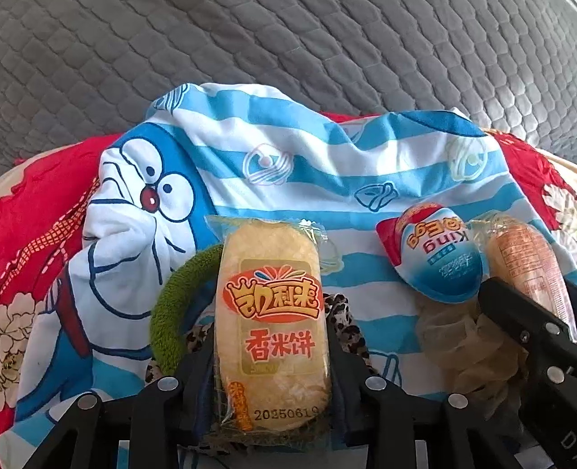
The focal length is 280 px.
- more distant: the point at (356, 313) or the blue striped Doraemon cloth at (278, 170): The blue striped Doraemon cloth at (278, 170)
- the grey quilted headboard cover at (278, 32) distance from viewpoint: 0.33 m
- the rice cracker packet at (273, 311) range from camera: 0.10 m
